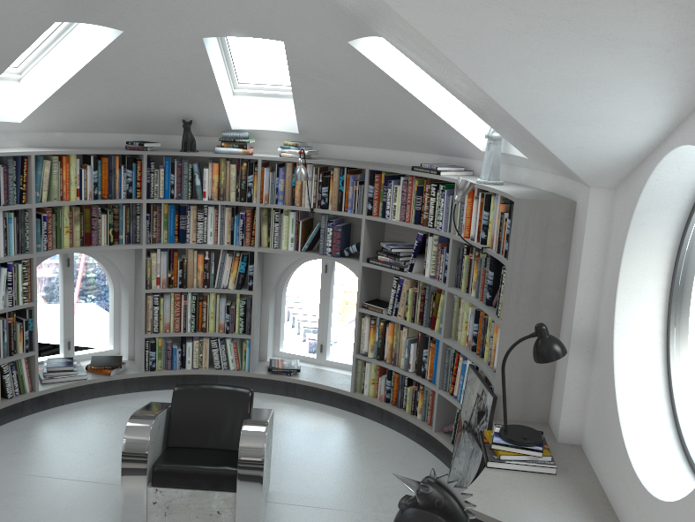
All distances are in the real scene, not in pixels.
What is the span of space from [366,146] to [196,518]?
3.30 meters

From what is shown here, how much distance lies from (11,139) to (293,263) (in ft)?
8.44

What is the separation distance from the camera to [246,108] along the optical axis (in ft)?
21.4

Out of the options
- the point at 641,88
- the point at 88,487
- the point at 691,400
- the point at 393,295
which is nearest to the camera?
the point at 641,88

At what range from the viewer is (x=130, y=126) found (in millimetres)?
6361

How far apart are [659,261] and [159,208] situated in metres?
3.98

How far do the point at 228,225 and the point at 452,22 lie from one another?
417 centimetres

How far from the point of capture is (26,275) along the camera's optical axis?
5781 millimetres

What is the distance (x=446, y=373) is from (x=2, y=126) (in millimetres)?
3760

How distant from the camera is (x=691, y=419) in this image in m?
15.8

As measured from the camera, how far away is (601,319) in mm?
4353

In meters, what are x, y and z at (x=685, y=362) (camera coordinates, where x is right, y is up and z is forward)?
(6.77, -2.03, 16.06)

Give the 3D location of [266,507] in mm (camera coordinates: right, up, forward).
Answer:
(-514, -1564, 4953)

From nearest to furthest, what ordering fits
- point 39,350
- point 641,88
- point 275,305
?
point 641,88 → point 275,305 → point 39,350

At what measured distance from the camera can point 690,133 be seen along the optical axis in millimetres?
3247

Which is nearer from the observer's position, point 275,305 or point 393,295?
point 393,295

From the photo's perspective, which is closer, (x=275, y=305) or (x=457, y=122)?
(x=457, y=122)

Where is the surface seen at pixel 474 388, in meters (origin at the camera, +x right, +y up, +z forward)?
(0.82, -0.83, 5.15)

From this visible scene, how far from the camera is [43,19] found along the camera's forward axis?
450 centimetres

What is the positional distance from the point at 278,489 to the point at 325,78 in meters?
2.89

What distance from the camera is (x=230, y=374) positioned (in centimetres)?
679

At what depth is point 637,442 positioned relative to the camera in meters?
3.78

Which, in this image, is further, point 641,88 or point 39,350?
point 39,350
